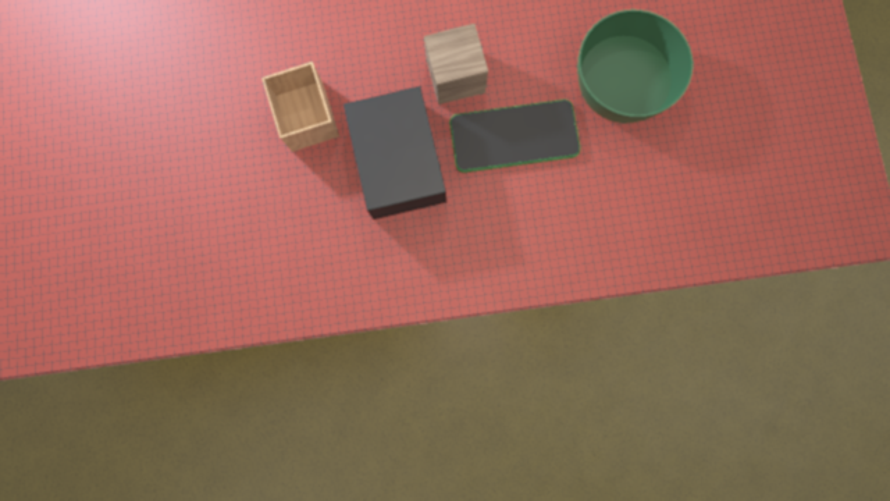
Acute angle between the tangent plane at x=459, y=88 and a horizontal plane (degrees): 90°
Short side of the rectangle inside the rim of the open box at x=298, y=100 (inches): 2.1 inches
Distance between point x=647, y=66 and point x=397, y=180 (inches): 12.6 inches
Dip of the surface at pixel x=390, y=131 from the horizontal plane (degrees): 0°
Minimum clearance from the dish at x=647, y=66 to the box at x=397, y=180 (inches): 6.7 inches
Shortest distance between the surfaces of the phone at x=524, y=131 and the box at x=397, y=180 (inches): 0.7 inches
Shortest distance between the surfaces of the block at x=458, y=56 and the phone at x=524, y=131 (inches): 0.7 inches
